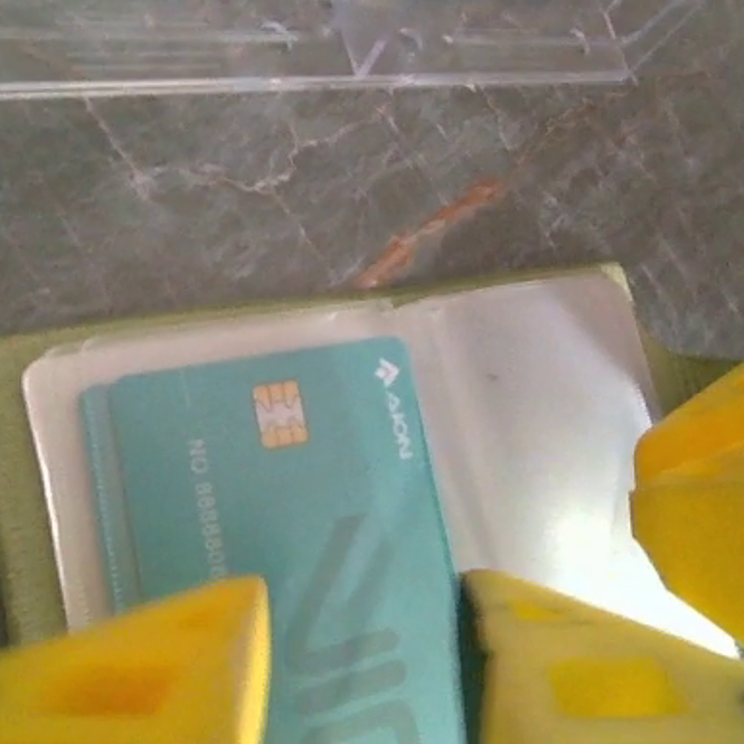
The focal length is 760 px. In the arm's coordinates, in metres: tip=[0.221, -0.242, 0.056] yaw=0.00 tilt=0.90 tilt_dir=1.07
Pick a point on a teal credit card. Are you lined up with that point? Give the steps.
Teal credit card: pixel (303, 486)
Going straight down, the gripper lands at: (223, 602)
Gap right in the image ~ 0.010 m
Gap up in the image ~ 0.019 m
Image right, in the arm's axes = (cos(yaw), sin(yaw)) = (cos(0.00), sin(0.00)) = (1.000, 0.000)
Image up, in the arm's axes = (-sin(yaw), cos(yaw)) = (0.000, 1.000)
Move = gap right * image right + gap up * image up = 0.010 * (1.000, 0.000) + 0.019 * (0.000, 1.000) = (0.010, 0.019) m
Goal = tip + move = (0.221, -0.242) + (0.010, 0.019) = (0.231, -0.223) m
Distance to move = sqrt(0.010**2 + 0.019**2) = 0.021 m
Lined up (within 0.02 m)? 0.021 >= 0.02, so no
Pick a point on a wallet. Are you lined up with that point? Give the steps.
Wallet: pixel (544, 428)
Going straight down, the gripper lands at: (223, 602)
Gap right in the image ~ 0.068 m
Gap up in the image ~ 0.034 m
Image right, in the arm's axes = (cos(yaw), sin(yaw)) = (cos(0.00), sin(0.00)) = (1.000, 0.000)
Image up, in the arm's axes = (-sin(yaw), cos(yaw)) = (0.000, 1.000)
Move = gap right * image right + gap up * image up = 0.068 * (1.000, 0.000) + 0.034 * (0.000, 1.000) = (0.068, 0.034) m
Goal = tip + move = (0.221, -0.242) + (0.068, 0.034) = (0.289, -0.208) m
Distance to move = sqrt(0.068**2 + 0.034**2) = 0.076 m
Lined up (within 0.02 m)? 0.076 >= 0.02, so no
